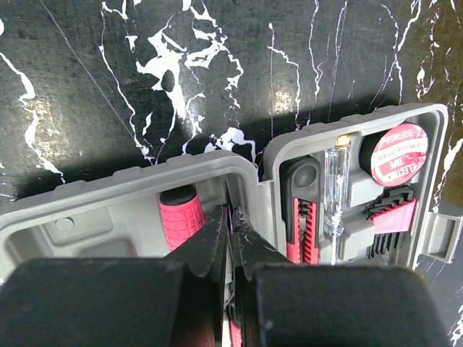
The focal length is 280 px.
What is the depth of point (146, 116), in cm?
13.8
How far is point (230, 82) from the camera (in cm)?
14.5
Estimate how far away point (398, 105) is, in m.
0.18
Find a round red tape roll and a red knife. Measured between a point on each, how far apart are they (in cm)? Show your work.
Round red tape roll: pixel (399, 153), depth ≈ 17.3 cm
Red knife: pixel (307, 231), depth ≈ 18.2 cm
Gap across the image ≈ 7.4 cm
Depth gap = 18.2 − 17.3 = 0.9 cm
Total distance = √(gap across the image² + depth gap²) = √(7.4² + 0.9²) = 7.5 cm
